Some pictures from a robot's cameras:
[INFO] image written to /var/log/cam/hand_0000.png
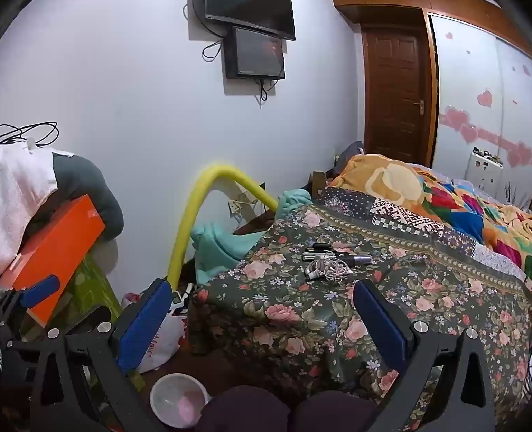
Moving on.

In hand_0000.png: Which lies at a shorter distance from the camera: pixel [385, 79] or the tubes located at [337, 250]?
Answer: the tubes located at [337, 250]
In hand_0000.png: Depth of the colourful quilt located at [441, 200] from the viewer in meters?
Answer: 0.66 meters
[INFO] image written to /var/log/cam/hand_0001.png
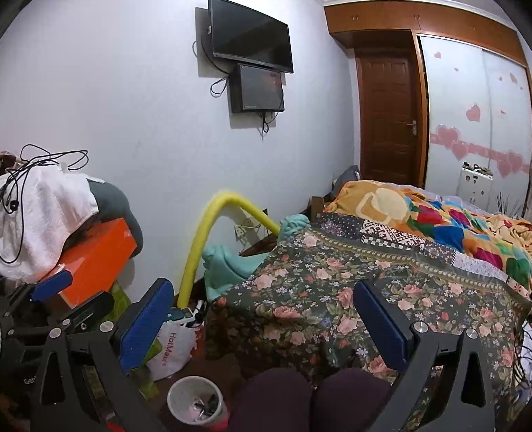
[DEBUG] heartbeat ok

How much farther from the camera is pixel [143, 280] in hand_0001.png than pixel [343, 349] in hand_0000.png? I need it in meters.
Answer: 0.58 meters
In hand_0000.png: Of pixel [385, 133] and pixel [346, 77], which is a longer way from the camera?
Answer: pixel [385, 133]
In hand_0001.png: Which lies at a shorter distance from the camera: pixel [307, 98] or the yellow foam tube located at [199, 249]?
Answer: the yellow foam tube located at [199, 249]
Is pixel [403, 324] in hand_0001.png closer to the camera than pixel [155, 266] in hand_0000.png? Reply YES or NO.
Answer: YES
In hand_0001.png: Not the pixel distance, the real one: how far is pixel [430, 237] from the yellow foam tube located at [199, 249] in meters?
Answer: 1.07 meters
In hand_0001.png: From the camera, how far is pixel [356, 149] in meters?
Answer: 2.77 meters
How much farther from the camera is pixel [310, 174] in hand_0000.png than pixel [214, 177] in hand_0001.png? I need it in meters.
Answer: 0.75 meters
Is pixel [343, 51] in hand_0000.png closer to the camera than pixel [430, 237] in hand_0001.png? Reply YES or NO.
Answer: NO
